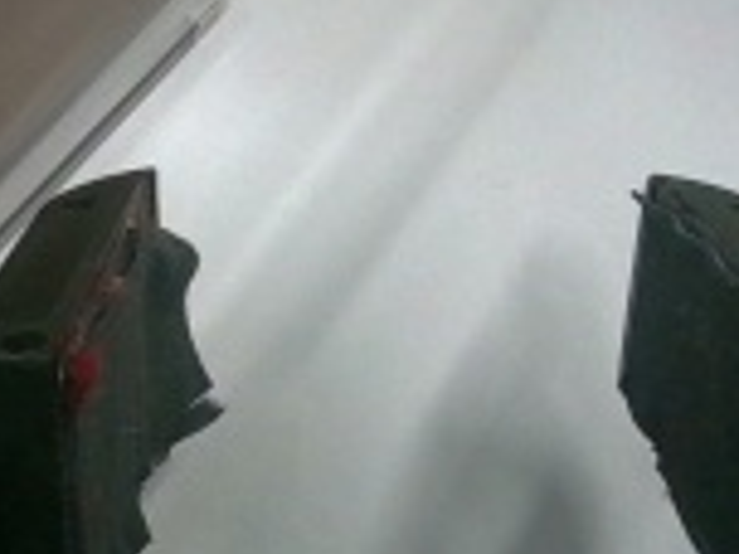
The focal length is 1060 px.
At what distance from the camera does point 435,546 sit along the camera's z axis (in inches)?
4.55

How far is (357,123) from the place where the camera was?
145mm

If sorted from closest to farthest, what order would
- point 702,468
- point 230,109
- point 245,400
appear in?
point 702,468 < point 245,400 < point 230,109

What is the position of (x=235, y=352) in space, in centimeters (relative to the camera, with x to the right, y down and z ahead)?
(-1.6, 0.9, 12.5)

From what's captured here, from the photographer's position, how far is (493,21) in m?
0.16

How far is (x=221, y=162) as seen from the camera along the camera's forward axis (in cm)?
13.9

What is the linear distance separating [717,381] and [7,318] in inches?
2.10

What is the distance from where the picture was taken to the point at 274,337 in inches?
4.98

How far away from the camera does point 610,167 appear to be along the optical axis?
0.14 meters

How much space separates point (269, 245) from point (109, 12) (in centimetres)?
3.6

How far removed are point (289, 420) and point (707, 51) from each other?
0.283 feet

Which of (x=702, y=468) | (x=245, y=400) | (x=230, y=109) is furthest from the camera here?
(x=230, y=109)

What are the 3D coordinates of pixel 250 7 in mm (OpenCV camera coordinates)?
(-18, -40, 154)

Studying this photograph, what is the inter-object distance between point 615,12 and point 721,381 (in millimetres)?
92

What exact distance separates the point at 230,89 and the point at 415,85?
2.6cm

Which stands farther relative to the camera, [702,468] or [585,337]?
[585,337]

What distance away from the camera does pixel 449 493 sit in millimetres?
119

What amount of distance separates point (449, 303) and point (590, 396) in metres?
0.02

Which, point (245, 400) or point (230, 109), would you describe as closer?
point (245, 400)

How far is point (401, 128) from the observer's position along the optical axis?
145mm

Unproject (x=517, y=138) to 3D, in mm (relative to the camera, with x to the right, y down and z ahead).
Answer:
(20, -19, 147)

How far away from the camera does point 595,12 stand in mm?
161
